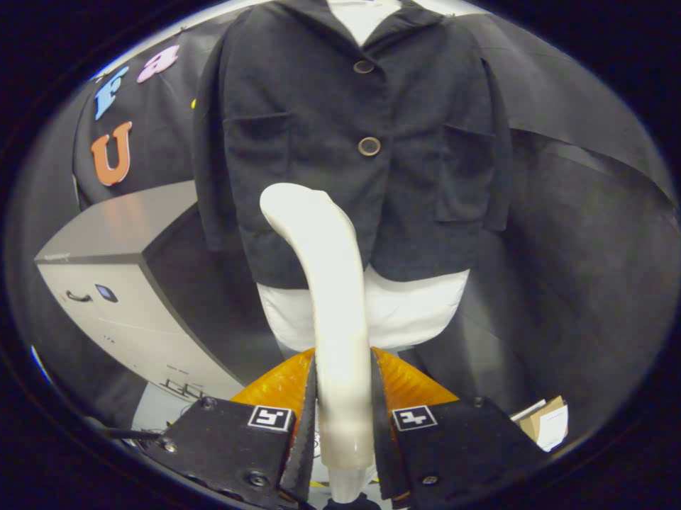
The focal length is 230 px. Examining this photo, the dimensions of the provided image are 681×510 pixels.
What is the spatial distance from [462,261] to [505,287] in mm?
484

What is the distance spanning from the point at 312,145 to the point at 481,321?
3.033ft

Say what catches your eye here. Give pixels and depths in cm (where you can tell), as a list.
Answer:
- grey cabinet [123, 234]
- hanging black jacket [357, 142]: 20.6 cm

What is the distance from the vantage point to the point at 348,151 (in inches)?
8.29

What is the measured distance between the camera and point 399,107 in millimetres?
191

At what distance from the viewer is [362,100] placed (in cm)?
18.3

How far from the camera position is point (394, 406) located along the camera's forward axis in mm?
74

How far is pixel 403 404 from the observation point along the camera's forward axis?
0.242 feet

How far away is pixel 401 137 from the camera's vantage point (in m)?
0.208

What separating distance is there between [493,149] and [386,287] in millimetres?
269

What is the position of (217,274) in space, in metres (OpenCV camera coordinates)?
(-0.191, 0.034, 0.316)

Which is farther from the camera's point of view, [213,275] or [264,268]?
[213,275]

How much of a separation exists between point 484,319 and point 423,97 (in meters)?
0.874

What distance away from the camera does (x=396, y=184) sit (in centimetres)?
23.7

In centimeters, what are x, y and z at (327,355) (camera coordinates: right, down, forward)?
(-0.7, 6.0, 10.8)

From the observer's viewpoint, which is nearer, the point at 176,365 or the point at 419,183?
the point at 419,183

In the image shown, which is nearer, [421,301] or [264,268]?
[264,268]

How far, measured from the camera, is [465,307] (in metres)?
0.849
